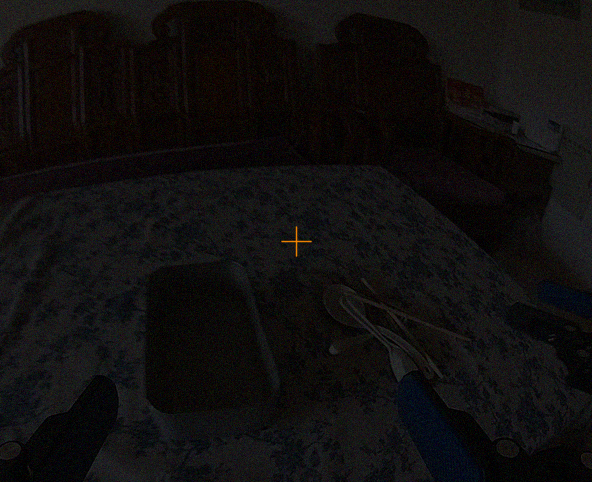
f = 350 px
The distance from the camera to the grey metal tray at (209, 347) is 37.7cm.
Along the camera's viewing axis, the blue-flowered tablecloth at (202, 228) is 59.9cm out.
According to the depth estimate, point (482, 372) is 38.0cm from the camera.
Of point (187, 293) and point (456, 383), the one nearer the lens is point (456, 383).
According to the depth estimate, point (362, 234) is 63.5cm from the camera.
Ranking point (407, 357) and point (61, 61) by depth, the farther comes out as point (61, 61).
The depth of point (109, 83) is 118.9cm.
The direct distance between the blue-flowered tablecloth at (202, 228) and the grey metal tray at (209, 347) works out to 27.3cm.
